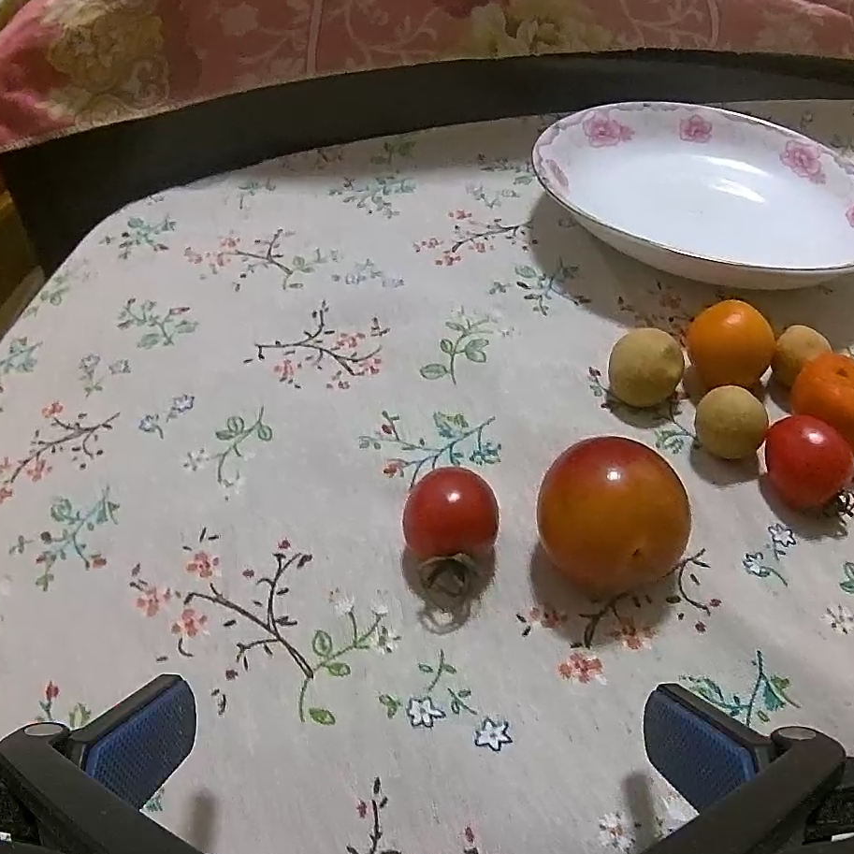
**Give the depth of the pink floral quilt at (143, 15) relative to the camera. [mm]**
312

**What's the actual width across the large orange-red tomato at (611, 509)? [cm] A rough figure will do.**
4

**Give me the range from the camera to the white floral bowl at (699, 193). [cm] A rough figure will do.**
32

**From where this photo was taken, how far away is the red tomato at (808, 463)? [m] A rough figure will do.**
0.20

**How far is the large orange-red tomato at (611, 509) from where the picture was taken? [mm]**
174

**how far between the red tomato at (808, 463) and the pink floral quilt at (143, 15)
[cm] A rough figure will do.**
43

